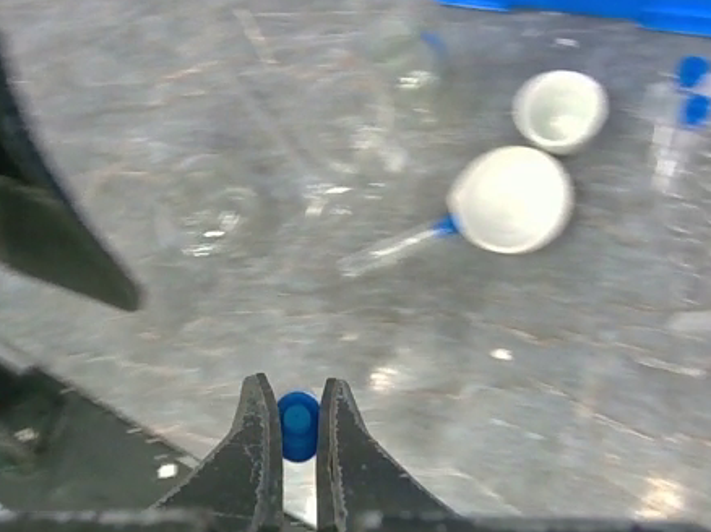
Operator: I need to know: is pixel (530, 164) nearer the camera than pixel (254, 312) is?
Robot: Yes.
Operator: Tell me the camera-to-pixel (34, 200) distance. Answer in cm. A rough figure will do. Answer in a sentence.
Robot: In camera coordinates, pixel (34, 200) has a depth of 25 cm.
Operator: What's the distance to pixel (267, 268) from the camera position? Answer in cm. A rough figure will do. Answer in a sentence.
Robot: Pixel (267, 268) has a depth from the camera of 46 cm.
